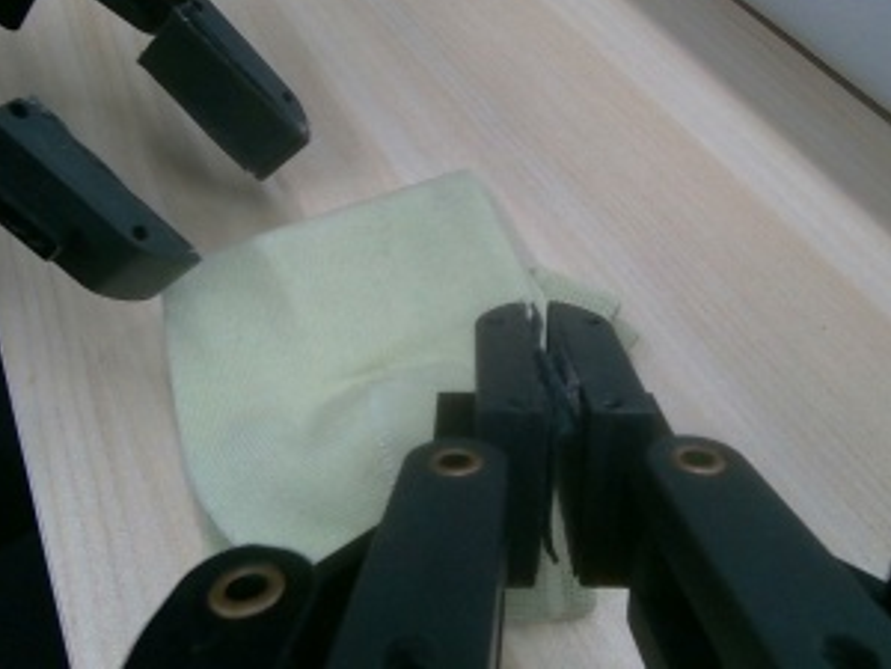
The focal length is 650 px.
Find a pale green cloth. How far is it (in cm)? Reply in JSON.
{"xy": [322, 319], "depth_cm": 14.8}
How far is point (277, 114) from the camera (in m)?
0.16
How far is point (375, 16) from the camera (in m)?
0.23
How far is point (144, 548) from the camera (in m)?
0.13
